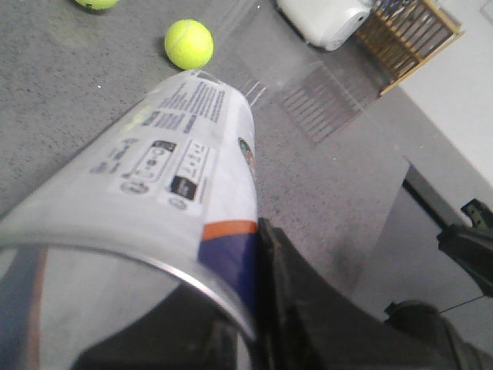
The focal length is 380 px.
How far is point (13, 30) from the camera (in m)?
0.380
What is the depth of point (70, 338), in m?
0.074
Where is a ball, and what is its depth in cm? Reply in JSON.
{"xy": [189, 42], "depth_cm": 49.6}
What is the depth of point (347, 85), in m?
0.928
